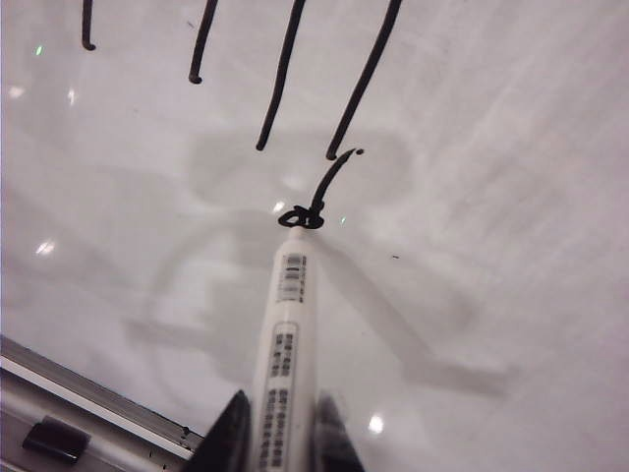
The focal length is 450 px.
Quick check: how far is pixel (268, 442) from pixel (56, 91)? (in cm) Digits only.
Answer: 15.0
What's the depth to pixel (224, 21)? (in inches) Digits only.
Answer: 5.4
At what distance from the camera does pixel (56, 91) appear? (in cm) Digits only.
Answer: 16.6
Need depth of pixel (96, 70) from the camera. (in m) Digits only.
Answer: 0.157
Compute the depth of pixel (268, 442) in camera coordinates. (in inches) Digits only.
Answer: 3.4
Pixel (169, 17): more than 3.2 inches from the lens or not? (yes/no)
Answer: yes
